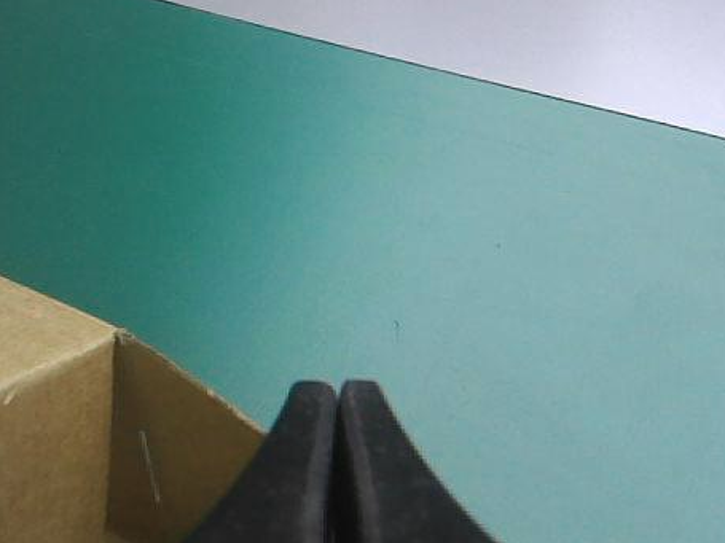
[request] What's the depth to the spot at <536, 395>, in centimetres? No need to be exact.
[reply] 46
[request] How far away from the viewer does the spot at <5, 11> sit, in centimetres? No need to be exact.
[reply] 60
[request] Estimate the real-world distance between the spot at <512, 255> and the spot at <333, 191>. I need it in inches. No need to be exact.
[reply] 5
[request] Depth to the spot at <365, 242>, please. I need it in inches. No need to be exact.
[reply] 20
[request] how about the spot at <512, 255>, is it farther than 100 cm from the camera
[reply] no
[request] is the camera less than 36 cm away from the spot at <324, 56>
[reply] no
